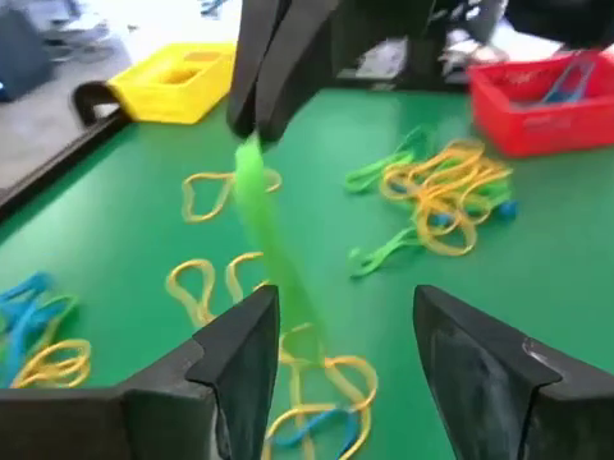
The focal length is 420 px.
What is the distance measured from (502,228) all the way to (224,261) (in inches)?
8.95

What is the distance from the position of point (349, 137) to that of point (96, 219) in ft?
0.908

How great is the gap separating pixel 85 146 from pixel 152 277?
0.256 meters

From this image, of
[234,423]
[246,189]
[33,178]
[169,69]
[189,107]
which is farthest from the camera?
[169,69]

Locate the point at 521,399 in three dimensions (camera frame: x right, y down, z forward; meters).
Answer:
(0.032, 0.025, 0.060)

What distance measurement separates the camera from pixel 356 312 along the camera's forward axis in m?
0.287

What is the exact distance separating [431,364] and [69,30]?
4372 mm

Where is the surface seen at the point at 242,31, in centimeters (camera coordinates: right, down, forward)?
(-1.8, -5.4, 11.3)

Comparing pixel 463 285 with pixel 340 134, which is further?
pixel 340 134

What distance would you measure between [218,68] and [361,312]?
396 millimetres

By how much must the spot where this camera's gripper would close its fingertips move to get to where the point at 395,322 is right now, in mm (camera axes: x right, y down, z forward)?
(49, 42, 168)

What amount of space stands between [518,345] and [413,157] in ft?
1.189

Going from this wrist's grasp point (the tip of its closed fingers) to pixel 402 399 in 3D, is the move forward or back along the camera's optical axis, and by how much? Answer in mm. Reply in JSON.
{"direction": "forward", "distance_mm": 129}

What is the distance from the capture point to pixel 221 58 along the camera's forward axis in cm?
53.9

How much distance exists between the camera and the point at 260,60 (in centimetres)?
11.0

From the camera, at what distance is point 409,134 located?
44.6cm

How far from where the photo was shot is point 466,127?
0.460 metres

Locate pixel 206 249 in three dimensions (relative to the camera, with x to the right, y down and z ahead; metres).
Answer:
(-0.085, 0.017, 0.350)

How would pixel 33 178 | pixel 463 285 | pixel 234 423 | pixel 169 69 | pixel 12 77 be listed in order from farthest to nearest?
pixel 12 77, pixel 169 69, pixel 33 178, pixel 463 285, pixel 234 423

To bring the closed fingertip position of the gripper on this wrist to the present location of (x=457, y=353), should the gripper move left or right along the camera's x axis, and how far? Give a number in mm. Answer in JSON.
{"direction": "right", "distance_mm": 19}

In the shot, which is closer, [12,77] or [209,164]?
[209,164]

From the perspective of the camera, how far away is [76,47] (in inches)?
139.32

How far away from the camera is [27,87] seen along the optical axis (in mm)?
2963

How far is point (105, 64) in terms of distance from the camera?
128.39 inches

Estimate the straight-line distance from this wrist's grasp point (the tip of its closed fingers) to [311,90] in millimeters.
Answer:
63

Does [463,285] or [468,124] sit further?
[468,124]

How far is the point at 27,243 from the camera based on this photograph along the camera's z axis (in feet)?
1.247
